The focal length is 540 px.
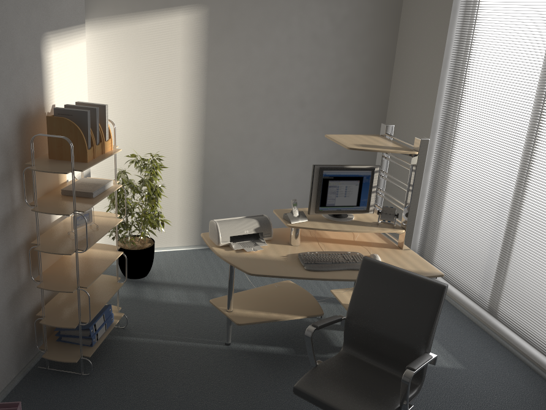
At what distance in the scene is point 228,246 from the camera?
3828mm

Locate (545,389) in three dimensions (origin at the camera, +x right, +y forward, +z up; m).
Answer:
(1.88, 3.75, -1.27)

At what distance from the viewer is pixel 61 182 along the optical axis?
11.7 ft

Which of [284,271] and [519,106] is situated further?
[519,106]

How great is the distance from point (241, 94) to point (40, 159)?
2322 mm

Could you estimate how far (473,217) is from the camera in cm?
463

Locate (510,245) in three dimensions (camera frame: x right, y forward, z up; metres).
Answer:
(1.85, 4.23, -0.31)

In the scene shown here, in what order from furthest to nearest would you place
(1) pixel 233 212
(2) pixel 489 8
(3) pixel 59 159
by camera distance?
(1) pixel 233 212
(2) pixel 489 8
(3) pixel 59 159

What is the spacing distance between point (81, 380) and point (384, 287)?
202 centimetres

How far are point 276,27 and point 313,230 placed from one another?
203 cm

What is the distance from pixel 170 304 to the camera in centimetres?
444

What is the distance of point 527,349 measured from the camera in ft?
13.5

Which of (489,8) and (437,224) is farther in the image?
(437,224)

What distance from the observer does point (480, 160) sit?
14.8 feet

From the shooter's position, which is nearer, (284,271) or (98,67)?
(284,271)

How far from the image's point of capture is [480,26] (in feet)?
15.1

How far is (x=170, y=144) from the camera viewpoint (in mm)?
5083

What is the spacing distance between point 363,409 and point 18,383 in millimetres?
2180

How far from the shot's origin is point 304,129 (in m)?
5.47

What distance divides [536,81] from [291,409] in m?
2.86

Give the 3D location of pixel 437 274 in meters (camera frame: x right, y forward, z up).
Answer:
(1.11, 3.65, -0.47)

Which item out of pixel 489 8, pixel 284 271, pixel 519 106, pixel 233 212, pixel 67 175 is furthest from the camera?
pixel 233 212

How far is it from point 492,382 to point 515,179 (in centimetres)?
152
